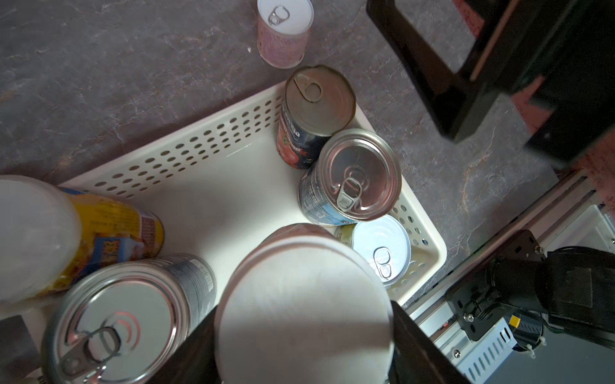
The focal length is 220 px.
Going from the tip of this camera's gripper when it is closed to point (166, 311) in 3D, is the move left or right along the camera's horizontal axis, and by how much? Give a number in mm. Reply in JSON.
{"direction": "left", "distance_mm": 101}

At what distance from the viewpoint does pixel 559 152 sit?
70mm

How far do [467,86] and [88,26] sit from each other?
442mm

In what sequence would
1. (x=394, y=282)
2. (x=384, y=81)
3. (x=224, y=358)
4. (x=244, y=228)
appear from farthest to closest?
(x=384, y=81), (x=244, y=228), (x=394, y=282), (x=224, y=358)

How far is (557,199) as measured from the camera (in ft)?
1.324

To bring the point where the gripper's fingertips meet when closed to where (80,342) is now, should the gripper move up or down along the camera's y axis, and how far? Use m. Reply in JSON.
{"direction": "down", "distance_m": 0.043}

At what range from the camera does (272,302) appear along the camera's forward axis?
0.246 feet

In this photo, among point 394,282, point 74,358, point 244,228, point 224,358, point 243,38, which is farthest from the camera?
point 243,38

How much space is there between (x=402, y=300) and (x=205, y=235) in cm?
23.5

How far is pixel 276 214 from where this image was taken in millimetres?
291

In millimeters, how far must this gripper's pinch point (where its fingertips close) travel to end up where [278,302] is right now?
26

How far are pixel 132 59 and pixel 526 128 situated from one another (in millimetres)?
689

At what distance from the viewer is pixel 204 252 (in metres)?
0.264

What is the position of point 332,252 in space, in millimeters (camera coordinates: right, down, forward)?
(10, 21, 78)

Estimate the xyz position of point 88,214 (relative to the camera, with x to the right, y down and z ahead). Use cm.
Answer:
(-14.8, 1.5, 14.7)

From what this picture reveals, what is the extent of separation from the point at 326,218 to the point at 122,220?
0.618 ft

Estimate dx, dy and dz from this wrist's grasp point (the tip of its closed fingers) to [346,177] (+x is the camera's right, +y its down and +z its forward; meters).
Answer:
(0.039, -0.062, 0.111)

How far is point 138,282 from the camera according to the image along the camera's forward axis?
154mm

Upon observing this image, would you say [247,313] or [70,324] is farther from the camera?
[70,324]

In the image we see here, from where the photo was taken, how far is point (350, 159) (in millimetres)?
210

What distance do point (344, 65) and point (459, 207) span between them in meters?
0.296

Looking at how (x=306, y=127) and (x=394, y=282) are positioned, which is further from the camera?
(x=394, y=282)

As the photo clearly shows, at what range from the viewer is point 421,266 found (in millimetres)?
251

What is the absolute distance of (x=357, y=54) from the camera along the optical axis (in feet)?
1.231

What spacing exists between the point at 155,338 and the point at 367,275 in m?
0.163

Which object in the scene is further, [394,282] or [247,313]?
[394,282]

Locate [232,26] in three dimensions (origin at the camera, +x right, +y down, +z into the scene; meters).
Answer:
(-0.113, -0.237, 0.333)
